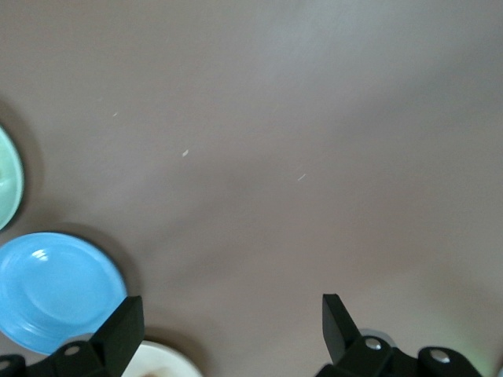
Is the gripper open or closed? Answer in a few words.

It is open

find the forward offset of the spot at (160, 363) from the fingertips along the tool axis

Approximately 29 centimeters.

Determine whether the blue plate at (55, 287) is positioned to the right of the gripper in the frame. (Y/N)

N.

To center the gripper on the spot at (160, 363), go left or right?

Left.

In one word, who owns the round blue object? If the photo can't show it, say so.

Unknown

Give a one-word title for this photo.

Plates

